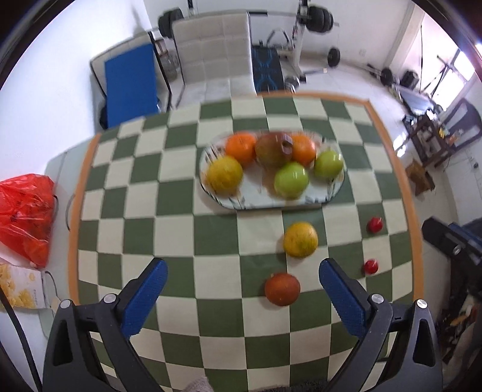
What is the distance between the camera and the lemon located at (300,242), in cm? About 25.8 cm.
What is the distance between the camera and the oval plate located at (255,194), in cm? About 32.7 cm.
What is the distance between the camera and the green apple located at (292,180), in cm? About 28.3 cm.
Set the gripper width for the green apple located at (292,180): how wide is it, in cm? Probably around 5.3 cm.
